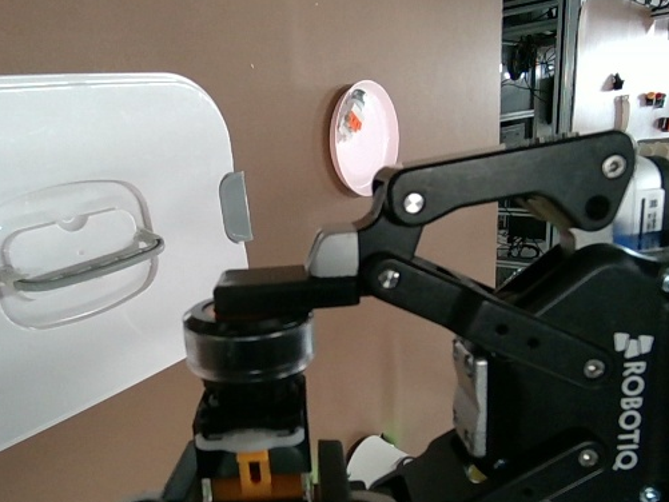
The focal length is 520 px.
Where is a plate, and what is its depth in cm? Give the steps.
Location: (365, 126)
Endpoints: (364, 80), (364, 195)
Size in the image = 195 - 80 = 115 px
Real size ≈ 18.1 cm
Distance = focal length * real size / size in the image = 520 * 18.1 / 115 = 81.8 cm
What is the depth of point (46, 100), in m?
0.34
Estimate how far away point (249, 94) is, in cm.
67.1
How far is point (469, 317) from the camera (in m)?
0.14
